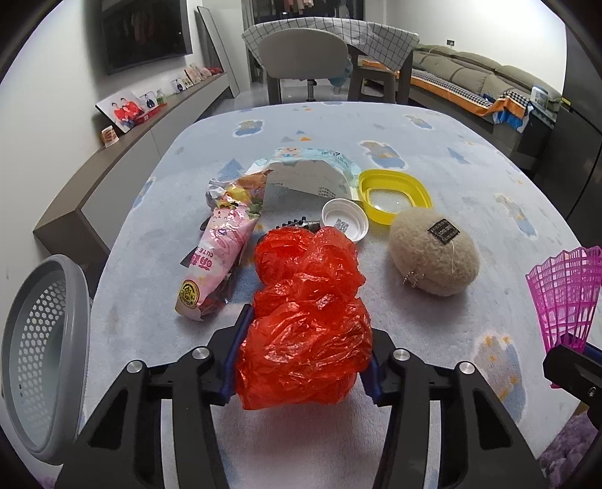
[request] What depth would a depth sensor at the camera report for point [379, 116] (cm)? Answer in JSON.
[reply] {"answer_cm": 40.0}
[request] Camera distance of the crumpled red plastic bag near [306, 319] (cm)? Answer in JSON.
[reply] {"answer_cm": 8.3}
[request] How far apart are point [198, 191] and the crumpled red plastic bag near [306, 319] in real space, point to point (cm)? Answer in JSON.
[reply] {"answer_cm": 22.3}
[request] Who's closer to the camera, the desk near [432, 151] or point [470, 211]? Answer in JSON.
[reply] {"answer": "point [470, 211]"}
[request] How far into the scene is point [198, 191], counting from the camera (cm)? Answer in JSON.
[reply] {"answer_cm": 24.3}
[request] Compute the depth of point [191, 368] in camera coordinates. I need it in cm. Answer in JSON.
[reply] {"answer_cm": 6.5}
